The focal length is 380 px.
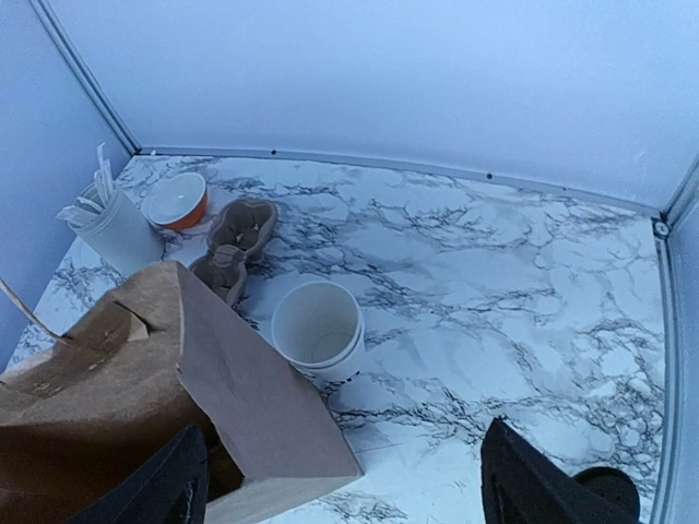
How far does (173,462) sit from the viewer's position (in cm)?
7.5

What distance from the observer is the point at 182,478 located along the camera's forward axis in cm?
7.8

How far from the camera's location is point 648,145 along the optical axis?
0.411m

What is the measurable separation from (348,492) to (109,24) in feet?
2.877

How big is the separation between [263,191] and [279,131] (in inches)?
5.05

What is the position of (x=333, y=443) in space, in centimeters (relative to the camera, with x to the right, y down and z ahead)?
(-0.6, 17.3, 32.4)

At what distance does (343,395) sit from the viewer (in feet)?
1.417

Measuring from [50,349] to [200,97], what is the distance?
24.47 inches

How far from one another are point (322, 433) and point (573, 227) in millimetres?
455

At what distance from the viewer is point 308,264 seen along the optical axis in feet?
1.791

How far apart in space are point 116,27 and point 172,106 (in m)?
0.216

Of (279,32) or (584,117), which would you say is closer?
(584,117)

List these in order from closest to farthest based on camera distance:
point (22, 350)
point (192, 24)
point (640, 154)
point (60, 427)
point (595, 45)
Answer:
point (60, 427) < point (595, 45) < point (640, 154) < point (192, 24) < point (22, 350)

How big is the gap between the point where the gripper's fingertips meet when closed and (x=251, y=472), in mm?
57

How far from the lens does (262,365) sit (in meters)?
0.253

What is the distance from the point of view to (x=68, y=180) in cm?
71.6

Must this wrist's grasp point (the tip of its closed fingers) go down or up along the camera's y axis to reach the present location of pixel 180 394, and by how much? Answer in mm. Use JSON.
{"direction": "down", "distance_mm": 60}

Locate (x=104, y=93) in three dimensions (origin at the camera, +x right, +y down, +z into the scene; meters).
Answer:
(-0.570, -0.399, 0.726)

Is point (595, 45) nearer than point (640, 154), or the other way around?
point (595, 45)

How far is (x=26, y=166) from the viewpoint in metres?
0.602

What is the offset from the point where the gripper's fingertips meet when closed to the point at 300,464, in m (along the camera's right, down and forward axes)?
(-0.024, 0.068, 0.103)

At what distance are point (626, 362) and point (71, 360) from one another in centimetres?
56.7

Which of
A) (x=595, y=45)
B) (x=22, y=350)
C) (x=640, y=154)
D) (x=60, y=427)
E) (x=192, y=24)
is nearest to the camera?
(x=60, y=427)

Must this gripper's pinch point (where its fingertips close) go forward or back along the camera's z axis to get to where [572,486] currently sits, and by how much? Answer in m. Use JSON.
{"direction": "back", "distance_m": 0.036}

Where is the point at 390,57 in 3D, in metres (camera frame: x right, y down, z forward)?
(0.071, -0.286, 0.480)

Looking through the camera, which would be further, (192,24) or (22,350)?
(22,350)

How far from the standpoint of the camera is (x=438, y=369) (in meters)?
0.427
